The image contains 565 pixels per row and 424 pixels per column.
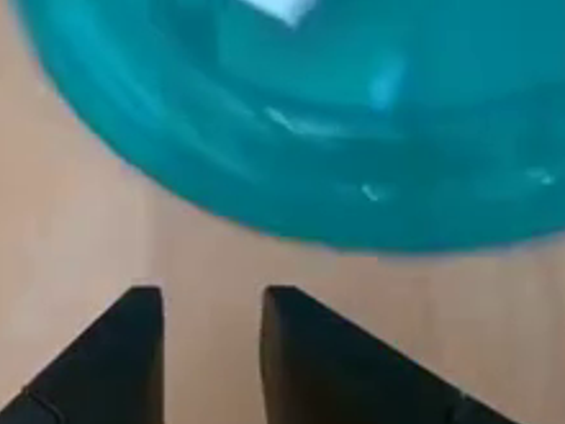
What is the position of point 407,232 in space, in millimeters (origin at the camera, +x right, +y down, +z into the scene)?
(21, 3, 149)

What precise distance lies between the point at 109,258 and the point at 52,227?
0.043 feet

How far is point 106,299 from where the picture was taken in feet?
0.505

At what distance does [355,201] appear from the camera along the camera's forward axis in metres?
0.146

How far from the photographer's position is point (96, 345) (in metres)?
0.084

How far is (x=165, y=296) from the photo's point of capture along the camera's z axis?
15.3cm

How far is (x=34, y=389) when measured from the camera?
0.239 ft

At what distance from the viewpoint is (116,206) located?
0.157 m

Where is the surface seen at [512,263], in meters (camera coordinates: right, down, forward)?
(0.038, 0.009, 0.150)

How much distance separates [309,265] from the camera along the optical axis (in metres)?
0.152

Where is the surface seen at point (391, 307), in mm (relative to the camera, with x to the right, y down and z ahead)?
(18, 16, 150)

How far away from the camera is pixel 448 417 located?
0.241 ft

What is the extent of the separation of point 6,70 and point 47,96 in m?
0.011

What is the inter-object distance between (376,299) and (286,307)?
0.051 m

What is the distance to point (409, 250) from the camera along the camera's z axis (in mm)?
151

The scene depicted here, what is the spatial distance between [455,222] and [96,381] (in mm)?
88
